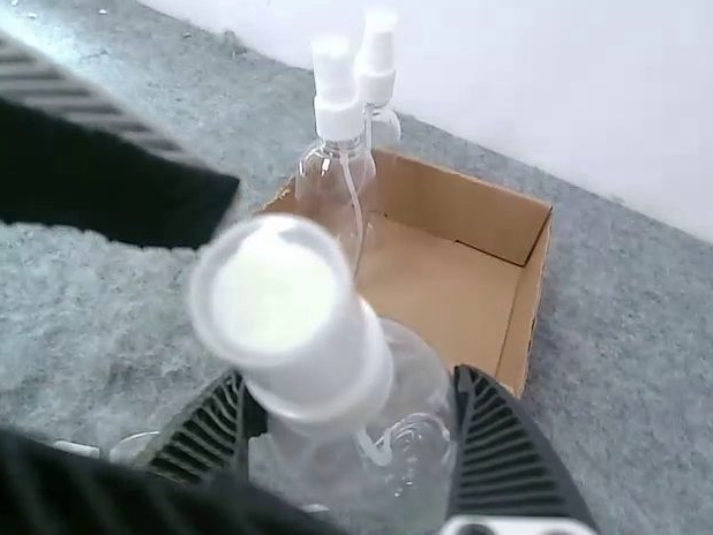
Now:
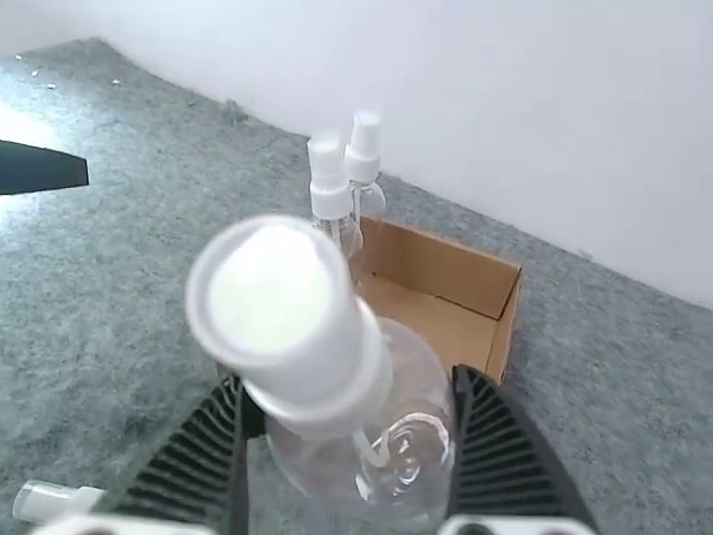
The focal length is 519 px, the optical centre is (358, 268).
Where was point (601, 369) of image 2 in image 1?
[636, 320]
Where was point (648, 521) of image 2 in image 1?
[692, 485]
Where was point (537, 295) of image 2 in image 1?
[564, 240]
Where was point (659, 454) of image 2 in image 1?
[702, 412]
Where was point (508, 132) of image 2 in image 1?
[536, 60]
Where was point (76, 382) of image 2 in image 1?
[54, 328]
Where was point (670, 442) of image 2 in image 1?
out of view
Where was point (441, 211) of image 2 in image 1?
[458, 152]
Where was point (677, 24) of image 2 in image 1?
out of view
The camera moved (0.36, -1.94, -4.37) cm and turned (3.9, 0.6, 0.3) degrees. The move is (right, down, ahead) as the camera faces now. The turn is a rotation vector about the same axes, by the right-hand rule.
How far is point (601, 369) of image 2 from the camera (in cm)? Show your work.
In image 1: (636, 320)
Lens distortion: small
With the camera's turn undone = (636, 320) rotated by (-3.9, -0.6, -0.3) degrees = (632, 354)
Shift in x = 632 - 601 = 31 px
Pixels from centre = 632 - 358 = 274 px
Depth = (focal length * move right - pixels from centre * move ahead) / shift = (519 * 0.36 - 274 * (-4.37)) / 31 = (186.84 - (-1197.38)) / 31 = 1384.22 / 31 = 44.7 cm
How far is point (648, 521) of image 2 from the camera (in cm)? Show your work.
In image 1: (692, 485)
Lens distortion: small
With the camera's turn undone = (692, 485) rotated by (-3.9, -0.6, -0.3) degrees = (696, 524)
Shift in x = 696 - 648 = 48 px
Pixels from centre = 696 - 358 = 338 px
Depth = (focal length * move right - pixels from centre * move ahead) / shift = (519 * 0.36 - 338 * (-4.37)) / 48 = (186.84 - (-1477.06)) / 48 = 1663.9 / 48 = 34.7 cm
